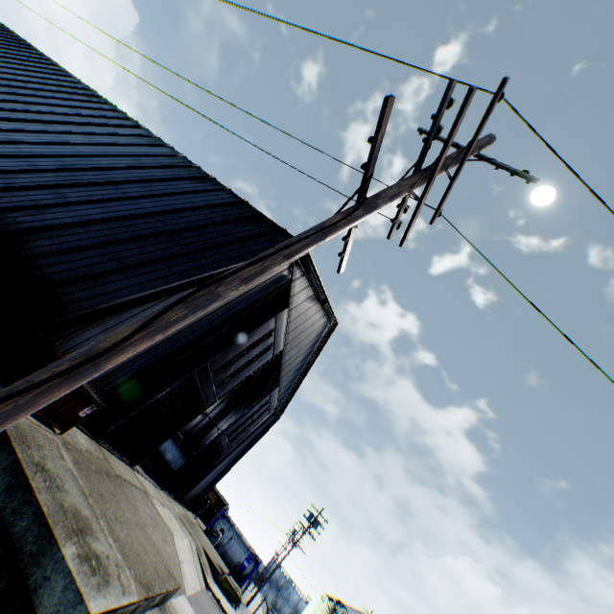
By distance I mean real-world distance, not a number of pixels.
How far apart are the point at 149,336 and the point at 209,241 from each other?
10.8 metres

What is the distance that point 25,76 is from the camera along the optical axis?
20.5m

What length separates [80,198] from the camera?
39.4 ft

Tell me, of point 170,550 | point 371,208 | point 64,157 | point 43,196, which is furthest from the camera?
point 64,157

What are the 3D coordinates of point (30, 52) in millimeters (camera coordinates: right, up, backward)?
(-22877, 21053, -25375)

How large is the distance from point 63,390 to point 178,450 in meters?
29.9

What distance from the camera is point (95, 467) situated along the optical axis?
945cm

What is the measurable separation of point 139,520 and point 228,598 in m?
16.6

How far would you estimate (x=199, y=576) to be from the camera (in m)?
16.5

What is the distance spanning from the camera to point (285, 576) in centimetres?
6981

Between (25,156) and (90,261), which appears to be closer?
(90,261)

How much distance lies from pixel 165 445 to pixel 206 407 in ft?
45.3

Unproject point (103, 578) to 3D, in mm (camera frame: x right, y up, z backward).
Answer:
(-3554, -4741, -5352)

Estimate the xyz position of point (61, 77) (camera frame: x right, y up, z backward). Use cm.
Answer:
(-1820, 1706, -2280)

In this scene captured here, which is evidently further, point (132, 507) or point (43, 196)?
point (43, 196)

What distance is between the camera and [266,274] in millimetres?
2855

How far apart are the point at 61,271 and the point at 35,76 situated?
22610 millimetres

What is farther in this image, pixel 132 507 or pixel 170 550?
pixel 170 550

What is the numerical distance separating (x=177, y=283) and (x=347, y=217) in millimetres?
7963

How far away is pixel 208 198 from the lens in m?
15.1

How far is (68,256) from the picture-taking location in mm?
9539

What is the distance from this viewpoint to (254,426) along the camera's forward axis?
89.8 feet

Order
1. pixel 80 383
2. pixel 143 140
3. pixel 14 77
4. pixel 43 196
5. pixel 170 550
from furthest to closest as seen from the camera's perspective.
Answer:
pixel 14 77 > pixel 143 140 > pixel 170 550 > pixel 43 196 > pixel 80 383
